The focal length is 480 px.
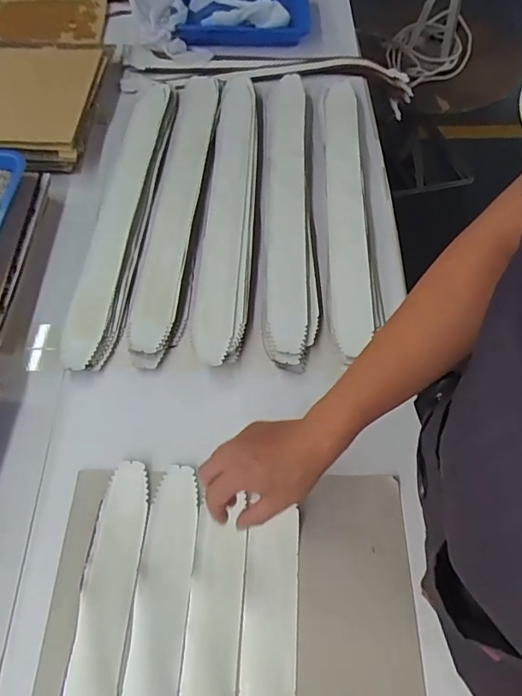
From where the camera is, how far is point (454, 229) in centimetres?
168.8

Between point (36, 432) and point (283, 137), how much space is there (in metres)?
0.624

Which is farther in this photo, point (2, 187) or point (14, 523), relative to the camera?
point (2, 187)

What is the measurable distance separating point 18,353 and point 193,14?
2.428ft

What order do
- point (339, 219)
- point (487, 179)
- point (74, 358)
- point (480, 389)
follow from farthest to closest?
1. point (487, 179)
2. point (339, 219)
3. point (74, 358)
4. point (480, 389)

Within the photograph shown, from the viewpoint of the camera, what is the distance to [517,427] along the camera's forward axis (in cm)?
27.6

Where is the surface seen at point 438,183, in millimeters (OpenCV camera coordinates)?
(650, -603, 1775)

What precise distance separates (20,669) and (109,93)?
0.842 meters

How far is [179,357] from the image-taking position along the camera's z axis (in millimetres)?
614

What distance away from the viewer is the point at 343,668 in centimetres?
49.4

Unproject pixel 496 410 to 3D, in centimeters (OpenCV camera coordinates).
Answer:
(14.1, 3.7, 28.9)

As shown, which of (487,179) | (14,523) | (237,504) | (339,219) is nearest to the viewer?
(237,504)

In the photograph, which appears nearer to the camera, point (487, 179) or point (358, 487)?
point (358, 487)

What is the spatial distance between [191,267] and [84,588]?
41.7 centimetres

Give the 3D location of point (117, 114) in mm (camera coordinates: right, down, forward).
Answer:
(-248, -405, 838)

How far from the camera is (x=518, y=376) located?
0.904 feet

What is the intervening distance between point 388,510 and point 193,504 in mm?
217

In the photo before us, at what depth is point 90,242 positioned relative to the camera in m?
0.744

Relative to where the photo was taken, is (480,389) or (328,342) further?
(328,342)

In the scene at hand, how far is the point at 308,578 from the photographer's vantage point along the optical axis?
1.737ft

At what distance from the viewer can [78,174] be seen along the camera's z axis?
762 mm

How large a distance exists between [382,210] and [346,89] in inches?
10.72

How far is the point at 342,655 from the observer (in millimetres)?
500
